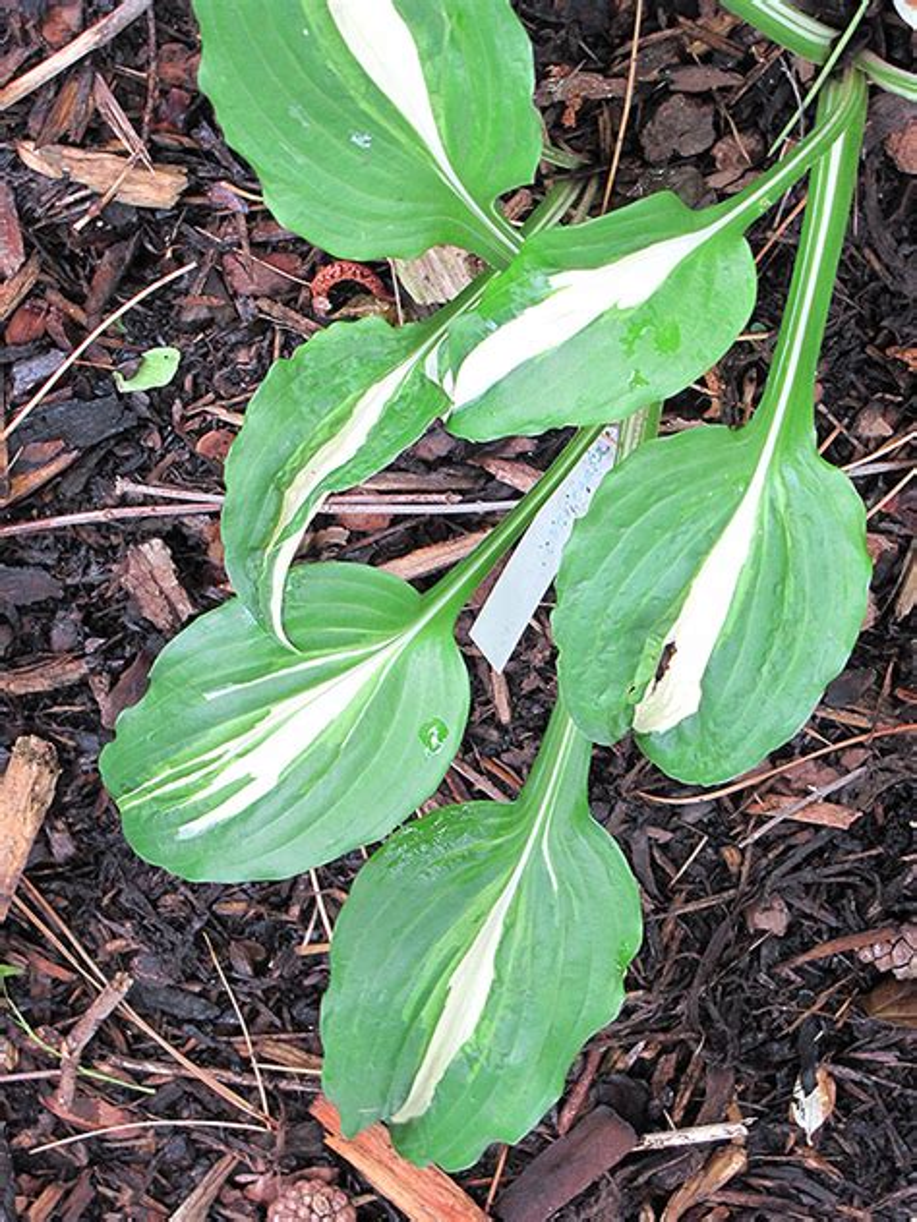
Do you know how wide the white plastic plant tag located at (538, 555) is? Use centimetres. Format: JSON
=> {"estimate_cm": 1.5}
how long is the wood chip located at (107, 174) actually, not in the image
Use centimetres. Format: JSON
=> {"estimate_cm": 6.0}
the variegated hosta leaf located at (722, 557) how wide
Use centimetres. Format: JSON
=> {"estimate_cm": 8.2}
